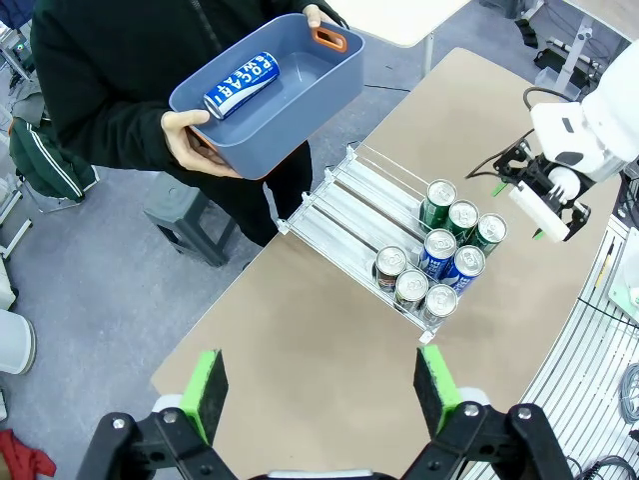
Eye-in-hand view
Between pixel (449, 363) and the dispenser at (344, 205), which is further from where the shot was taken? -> Probably the dispenser at (344, 205).
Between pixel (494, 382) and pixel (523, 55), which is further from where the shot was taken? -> Probably pixel (523, 55).
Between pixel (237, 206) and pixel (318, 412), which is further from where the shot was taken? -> Probably pixel (237, 206).
